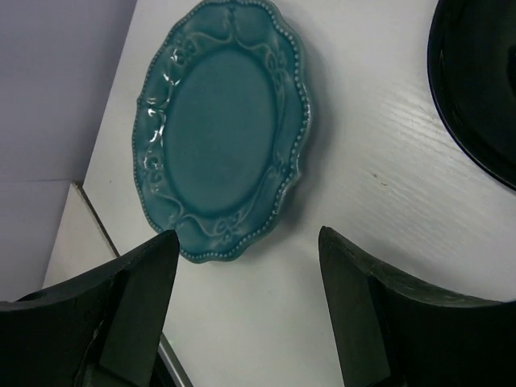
the small glossy black plate near (477, 80) sideways distance from gripper: Right by 10.4 cm
the small glossy black plate near (477, 80) along-axis distance ahead of gripper: 4.9 cm
